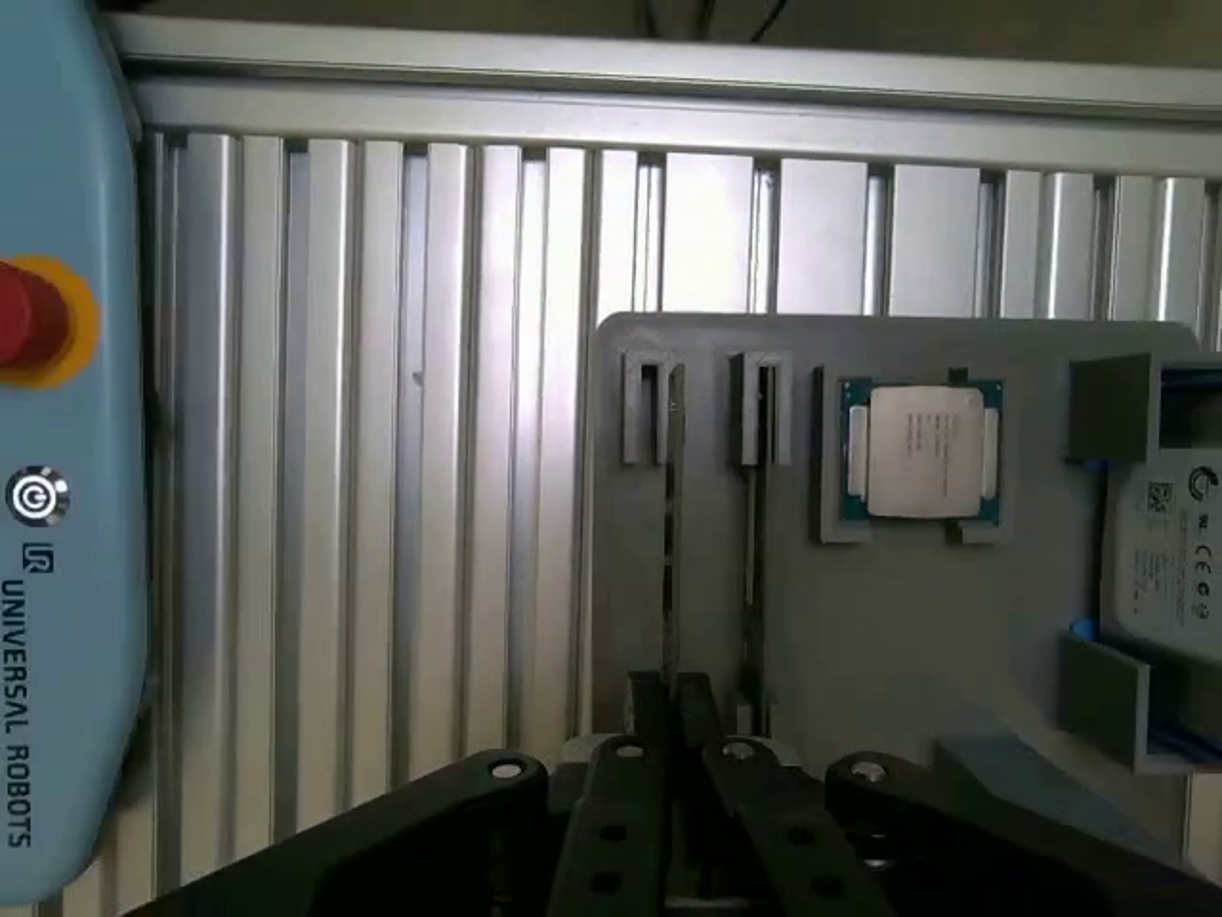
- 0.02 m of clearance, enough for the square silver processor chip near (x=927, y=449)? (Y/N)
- N
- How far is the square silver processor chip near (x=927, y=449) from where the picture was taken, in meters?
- 0.241 m
